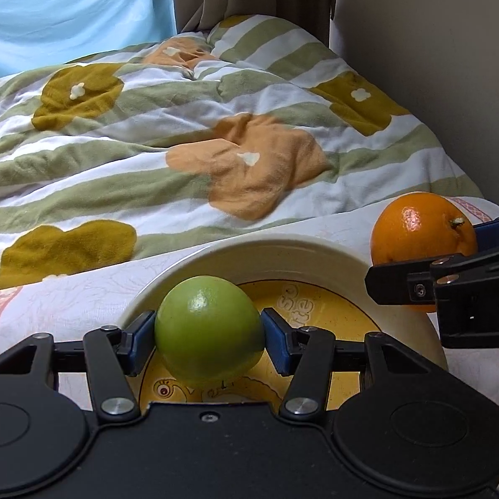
> I need the width of the green apple. (in inches) Format: JSON
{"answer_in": 2}
> Please identify which of the bowl and the green apple is nearest the camera. Format: JSON
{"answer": "green apple"}
